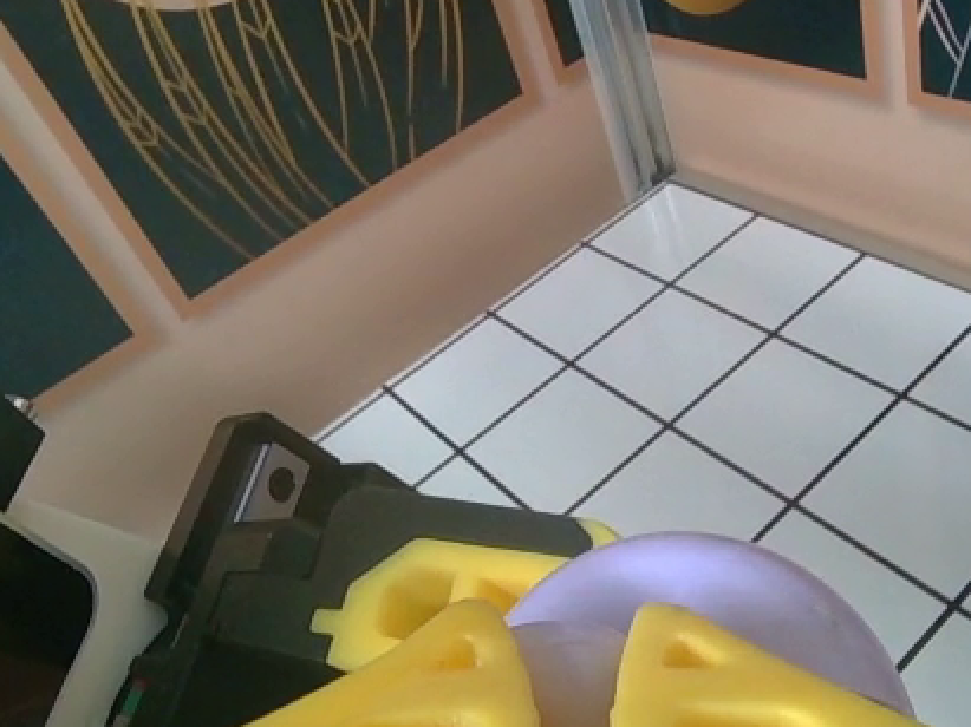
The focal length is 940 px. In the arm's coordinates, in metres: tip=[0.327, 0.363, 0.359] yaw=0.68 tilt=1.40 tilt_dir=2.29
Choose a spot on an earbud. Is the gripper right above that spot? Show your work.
Earbud: pixel (594, 680)
Spot straight below the gripper: below the image
Offset right in the image ≈ 0.002 m
Offset up in the image ≈ -0.003 m
Image right, in the arm's axes = (cos(yaw), sin(yaw)) = (cos(0.68), sin(0.68)) = (0.778, 0.629)
Image up, in the arm's axes = (-sin(yaw), cos(yaw)) = (-0.629, 0.778)
Move = offset right × image right + offset up × image up = 0.002 × (0.778, 0.629) + (-0.003) × (-0.629, 0.778) = (0.003, -0.001) m
New position = tip + move = (0.327, 0.363) + (0.003, -0.001) = (0.330, 0.362) m
Distance to move = √(0.003² + (-0.001)²) = 0.003 m
Lined up (within 0.02 m)? 0.003 < 0.02, so yes
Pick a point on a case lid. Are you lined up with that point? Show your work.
Case lid: pixel (771, 598)
Spot straight below the gripper: below the image
Offset right in the image ≈ 0.021 m
Offset up in the image ≈ 0.008 m
Image right, in the arm's axes = (cos(yaw), sin(yaw)) = (cos(0.68), sin(0.68)) = (0.778, 0.629)
Image up, in the arm's axes = (-sin(yaw), cos(yaw)) = (-0.629, 0.778)
Move = offset right × image right + offset up × image up = 0.021 × (0.778, 0.629) + 0.008 × (-0.629, 0.778) = (0.011, 0.019) m
New position = tip + move = (0.327, 0.363) + (0.011, 0.019) = (0.338, 0.382) m
Distance to move = √(0.011² + 0.019²) = 0.022 m
Lined up (within 0.02 m)? 0.022 ≥ 0.02, so no
